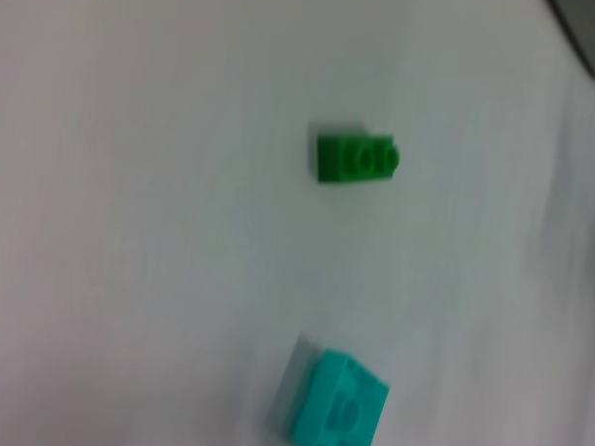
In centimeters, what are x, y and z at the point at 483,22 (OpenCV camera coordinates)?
(8.7, -9.4, 28.1)

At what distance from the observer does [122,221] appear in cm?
13.2

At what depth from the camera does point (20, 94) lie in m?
0.113

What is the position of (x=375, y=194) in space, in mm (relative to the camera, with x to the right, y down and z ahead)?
(28, -10, 215)

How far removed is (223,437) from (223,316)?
3.4 centimetres

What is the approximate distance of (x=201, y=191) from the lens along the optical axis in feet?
0.491

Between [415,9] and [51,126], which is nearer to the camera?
[51,126]

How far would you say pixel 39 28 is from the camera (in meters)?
0.115

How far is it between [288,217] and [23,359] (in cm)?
8.4

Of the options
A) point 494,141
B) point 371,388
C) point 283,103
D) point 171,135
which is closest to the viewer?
point 171,135

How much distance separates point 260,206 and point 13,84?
0.239 feet

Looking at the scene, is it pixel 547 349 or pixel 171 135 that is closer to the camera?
pixel 171 135

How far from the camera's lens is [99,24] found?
0.125 metres

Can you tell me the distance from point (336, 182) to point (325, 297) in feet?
0.125

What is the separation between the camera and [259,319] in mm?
171

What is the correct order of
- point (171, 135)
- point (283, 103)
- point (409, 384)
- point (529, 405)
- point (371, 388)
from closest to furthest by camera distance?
point (171, 135) → point (283, 103) → point (371, 388) → point (409, 384) → point (529, 405)

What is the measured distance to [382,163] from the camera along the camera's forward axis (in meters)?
0.208

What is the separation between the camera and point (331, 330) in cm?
19.9

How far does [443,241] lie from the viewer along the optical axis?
26.2 cm

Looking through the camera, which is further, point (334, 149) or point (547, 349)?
point (547, 349)

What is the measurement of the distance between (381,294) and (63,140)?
13.7 cm

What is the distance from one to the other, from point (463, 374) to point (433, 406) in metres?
0.032

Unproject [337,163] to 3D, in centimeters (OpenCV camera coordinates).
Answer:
(1.3, -1.9, 18.7)
